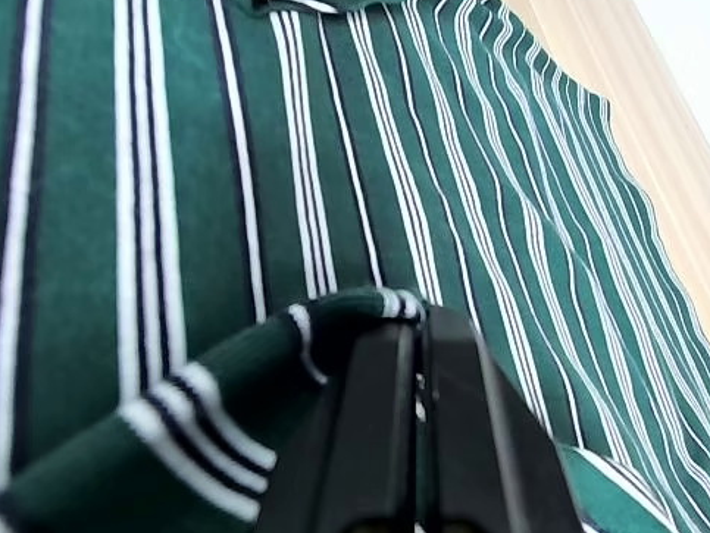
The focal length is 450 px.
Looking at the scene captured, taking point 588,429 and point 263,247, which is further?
point 588,429

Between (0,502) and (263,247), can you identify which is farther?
(263,247)

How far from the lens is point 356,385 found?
69 mm

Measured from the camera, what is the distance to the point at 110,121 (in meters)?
0.111

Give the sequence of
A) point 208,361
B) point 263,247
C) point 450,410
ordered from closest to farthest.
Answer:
point 450,410, point 208,361, point 263,247

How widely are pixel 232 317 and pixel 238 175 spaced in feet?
0.143

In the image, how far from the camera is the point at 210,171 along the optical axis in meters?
0.121

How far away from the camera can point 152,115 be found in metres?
0.117

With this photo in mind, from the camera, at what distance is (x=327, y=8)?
0.602 feet

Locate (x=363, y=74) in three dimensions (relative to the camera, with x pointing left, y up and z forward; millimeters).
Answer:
(-4, 78, 184)

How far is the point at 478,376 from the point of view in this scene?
0.219ft

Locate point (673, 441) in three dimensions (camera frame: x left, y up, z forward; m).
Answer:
(-0.165, -0.091, 0.221)

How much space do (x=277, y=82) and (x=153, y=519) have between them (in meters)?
0.127

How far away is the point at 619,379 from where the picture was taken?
0.208m

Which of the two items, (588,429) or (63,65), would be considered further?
(588,429)

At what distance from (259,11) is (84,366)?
5.09 inches

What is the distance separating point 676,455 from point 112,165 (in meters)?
0.275

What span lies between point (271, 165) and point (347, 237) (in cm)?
3.1

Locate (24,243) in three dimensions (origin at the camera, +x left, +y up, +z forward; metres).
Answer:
(0.064, 0.004, 0.090)

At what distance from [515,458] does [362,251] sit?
0.301ft

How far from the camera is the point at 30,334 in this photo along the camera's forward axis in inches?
3.30

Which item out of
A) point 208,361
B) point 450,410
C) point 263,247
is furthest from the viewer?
point 263,247

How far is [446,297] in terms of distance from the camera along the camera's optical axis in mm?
153
